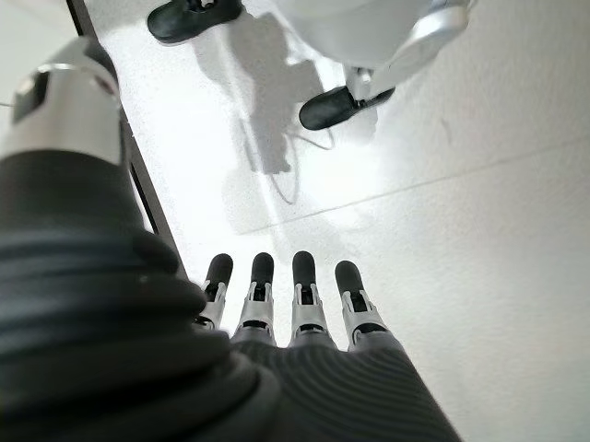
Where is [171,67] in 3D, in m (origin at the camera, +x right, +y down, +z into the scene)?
(-0.209, -0.277, 0.596)

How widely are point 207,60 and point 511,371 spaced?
34.64 inches

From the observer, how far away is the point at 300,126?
1.911ft

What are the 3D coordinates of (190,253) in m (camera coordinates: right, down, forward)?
(-0.189, 0.109, 0.645)

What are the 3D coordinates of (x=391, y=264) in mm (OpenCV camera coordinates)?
(238, 124, 604)

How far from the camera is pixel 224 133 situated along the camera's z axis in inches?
23.75

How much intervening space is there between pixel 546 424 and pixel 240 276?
0.71 metres

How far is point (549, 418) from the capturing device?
0.62m

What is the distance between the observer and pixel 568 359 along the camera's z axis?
599 millimetres

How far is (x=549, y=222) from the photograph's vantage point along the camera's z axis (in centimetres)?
56.2

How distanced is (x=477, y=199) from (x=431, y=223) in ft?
0.29

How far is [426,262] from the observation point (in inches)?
23.43

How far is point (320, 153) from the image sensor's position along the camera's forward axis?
1.921 feet

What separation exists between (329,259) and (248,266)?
178mm

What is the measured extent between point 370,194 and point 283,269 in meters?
0.24

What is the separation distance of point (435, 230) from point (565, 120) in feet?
0.95

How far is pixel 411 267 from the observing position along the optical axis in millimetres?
600

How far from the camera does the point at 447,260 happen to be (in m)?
0.59
